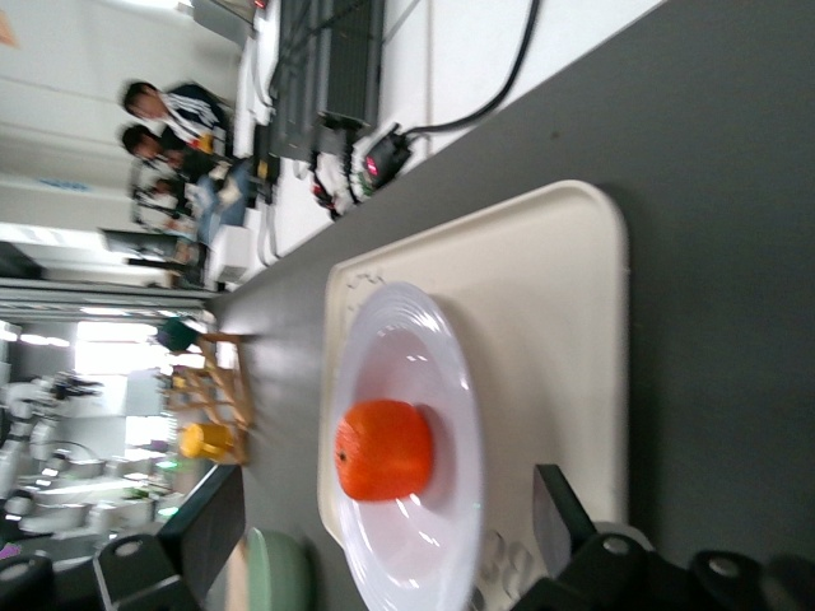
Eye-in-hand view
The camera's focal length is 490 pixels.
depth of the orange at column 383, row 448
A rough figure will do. 31 cm
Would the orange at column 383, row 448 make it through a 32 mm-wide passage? no
